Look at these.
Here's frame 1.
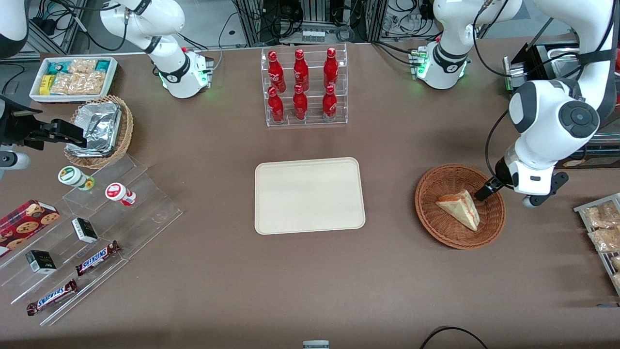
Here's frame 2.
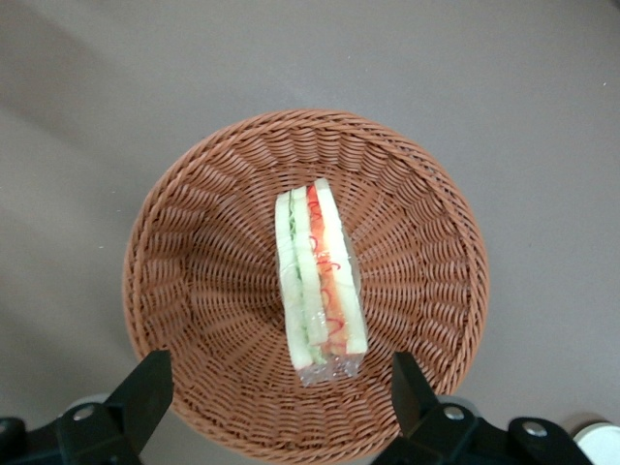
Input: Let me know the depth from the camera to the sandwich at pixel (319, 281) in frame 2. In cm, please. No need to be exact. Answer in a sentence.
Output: The sandwich at pixel (319, 281) in frame 2 appears at a camera distance of 25cm.
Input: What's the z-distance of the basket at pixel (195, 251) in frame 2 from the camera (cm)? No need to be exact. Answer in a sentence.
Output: The distance between the lens and the basket at pixel (195, 251) in frame 2 is 34cm.
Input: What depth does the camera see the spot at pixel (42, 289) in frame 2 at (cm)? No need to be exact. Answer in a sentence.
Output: The spot at pixel (42, 289) in frame 2 appears at a camera distance of 35cm.
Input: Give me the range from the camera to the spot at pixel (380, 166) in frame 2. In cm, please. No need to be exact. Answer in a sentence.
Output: From the lens, the spot at pixel (380, 166) in frame 2 is about 31cm away.
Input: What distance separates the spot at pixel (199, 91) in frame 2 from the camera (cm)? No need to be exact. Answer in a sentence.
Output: The distance between the lens and the spot at pixel (199, 91) in frame 2 is 33cm.
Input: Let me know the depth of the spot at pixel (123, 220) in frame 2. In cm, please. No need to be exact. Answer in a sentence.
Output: Along the camera's viewing axis, the spot at pixel (123, 220) in frame 2 is 35cm out.
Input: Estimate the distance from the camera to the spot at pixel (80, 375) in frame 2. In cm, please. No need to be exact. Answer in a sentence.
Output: From the look of it, the spot at pixel (80, 375) in frame 2 is 36cm from the camera.
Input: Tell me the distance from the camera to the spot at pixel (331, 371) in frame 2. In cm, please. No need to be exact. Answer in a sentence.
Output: The spot at pixel (331, 371) in frame 2 is at a depth of 23cm.
